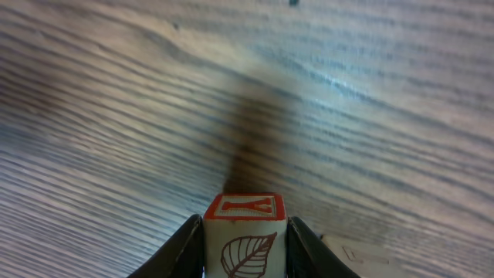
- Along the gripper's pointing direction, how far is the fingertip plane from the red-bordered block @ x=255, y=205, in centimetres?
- 0.7 cm
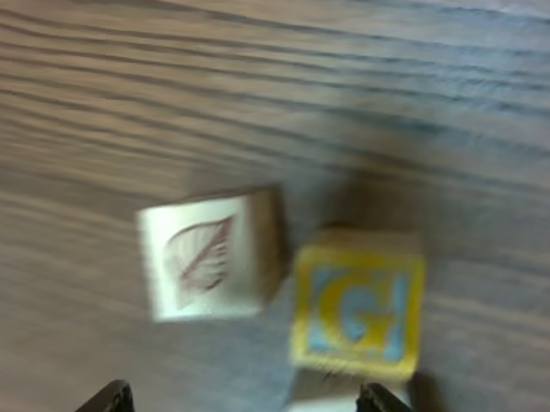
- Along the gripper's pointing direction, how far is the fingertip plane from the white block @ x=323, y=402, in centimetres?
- 2.0 cm
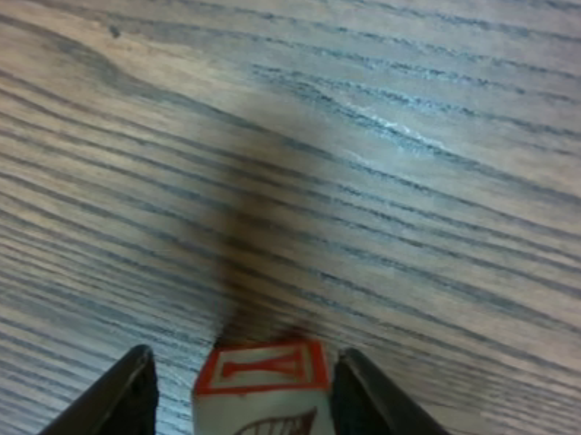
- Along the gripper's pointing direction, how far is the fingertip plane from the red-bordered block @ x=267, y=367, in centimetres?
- 0.9 cm
